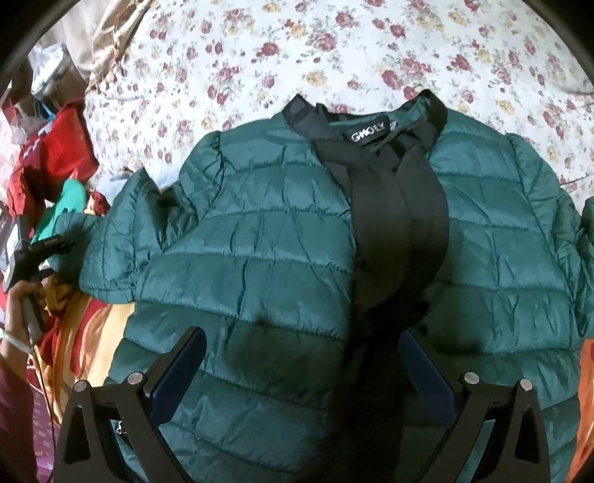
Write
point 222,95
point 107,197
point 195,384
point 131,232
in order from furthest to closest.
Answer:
1. point 107,197
2. point 222,95
3. point 131,232
4. point 195,384

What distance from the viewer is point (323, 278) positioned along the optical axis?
0.164 m

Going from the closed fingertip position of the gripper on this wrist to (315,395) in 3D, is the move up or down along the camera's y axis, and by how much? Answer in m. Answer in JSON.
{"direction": "down", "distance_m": 0.042}

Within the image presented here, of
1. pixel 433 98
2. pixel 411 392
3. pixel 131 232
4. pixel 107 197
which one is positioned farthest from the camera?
pixel 107 197

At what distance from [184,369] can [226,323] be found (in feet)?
0.246

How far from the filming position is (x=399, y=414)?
0.326ft

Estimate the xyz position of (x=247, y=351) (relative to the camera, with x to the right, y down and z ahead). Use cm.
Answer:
(-3.4, 5.9, 14.2)

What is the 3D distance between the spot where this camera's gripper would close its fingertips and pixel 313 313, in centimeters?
2.4

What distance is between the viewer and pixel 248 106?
25.4 cm

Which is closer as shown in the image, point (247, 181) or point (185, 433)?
point (185, 433)

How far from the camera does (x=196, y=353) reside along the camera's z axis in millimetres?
95

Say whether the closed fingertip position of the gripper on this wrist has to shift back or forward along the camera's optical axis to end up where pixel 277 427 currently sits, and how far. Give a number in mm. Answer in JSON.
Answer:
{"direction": "back", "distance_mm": 19}

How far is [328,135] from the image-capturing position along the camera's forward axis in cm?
19.1

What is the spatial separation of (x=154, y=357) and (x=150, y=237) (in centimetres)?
12.3

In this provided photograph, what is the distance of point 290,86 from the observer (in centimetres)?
22.7

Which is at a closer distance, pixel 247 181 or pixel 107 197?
pixel 247 181

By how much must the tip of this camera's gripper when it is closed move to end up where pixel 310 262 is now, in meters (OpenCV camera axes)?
(0.008, -0.037, 0.042)

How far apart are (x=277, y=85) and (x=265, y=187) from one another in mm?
159

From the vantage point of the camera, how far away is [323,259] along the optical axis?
17.0cm

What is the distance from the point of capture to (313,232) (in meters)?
0.182

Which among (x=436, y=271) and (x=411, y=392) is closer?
(x=411, y=392)

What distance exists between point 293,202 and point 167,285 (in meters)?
0.137

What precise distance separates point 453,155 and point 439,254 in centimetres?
10.4

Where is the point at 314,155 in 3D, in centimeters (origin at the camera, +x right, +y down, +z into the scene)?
(1.5, -10.3, 20.3)

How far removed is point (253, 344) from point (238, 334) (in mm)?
14

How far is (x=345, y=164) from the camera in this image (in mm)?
190

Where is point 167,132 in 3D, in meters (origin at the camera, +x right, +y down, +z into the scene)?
(-0.234, -0.232, 0.310)
